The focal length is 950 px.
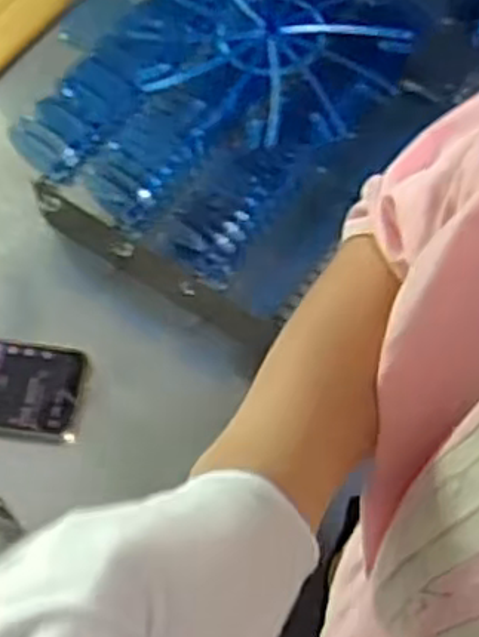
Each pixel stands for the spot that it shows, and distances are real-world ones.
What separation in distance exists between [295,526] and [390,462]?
3.60 inches

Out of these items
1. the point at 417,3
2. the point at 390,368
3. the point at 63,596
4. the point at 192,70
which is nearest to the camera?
the point at 63,596

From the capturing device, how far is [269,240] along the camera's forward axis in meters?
0.767

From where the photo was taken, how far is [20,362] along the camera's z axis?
2.401ft

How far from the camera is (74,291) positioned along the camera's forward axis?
0.795m

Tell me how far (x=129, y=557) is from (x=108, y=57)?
0.557 metres

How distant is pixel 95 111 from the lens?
0.743 m

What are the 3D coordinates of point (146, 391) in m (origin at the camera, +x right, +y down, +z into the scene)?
(-0.081, 0.064, 0.816)

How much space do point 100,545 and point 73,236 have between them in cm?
51.8

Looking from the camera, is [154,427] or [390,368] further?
[154,427]

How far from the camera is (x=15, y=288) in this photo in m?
0.799

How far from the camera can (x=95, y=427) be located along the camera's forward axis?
0.818m

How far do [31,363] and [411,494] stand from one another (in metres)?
0.412

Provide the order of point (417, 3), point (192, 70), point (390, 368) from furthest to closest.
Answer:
point (417, 3), point (192, 70), point (390, 368)

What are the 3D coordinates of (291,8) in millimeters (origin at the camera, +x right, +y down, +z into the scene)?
(40, -243, 763)

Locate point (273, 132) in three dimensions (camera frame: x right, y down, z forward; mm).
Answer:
(25, -138, 715)

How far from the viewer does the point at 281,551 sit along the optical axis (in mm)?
328

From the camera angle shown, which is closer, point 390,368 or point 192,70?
point 390,368

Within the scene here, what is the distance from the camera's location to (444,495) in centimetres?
37.3

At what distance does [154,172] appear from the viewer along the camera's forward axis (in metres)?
0.730

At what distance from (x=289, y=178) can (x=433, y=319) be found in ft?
1.303

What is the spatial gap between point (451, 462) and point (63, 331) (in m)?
0.494
